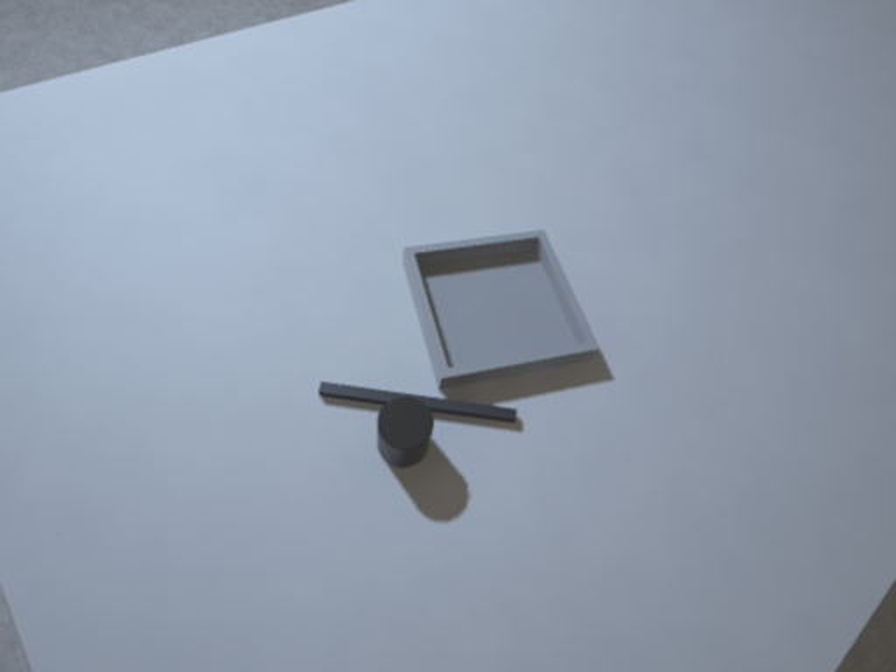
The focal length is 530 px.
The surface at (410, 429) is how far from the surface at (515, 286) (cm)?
17.2 centimeters
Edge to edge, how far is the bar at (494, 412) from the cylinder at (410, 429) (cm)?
0.8 centimeters
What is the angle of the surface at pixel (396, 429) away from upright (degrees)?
90 degrees
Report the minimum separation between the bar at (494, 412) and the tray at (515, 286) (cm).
1.0 centimeters
